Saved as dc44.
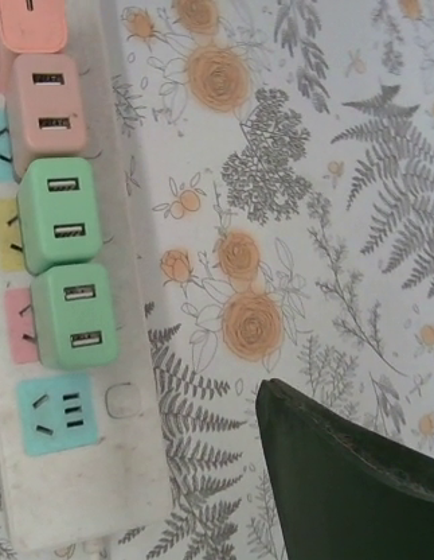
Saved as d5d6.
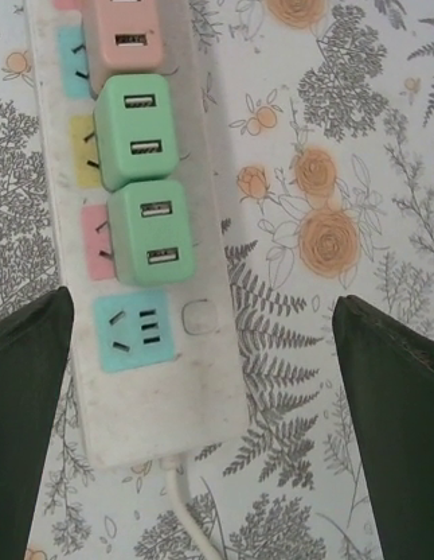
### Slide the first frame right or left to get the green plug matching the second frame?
Right

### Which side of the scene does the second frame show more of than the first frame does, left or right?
Left

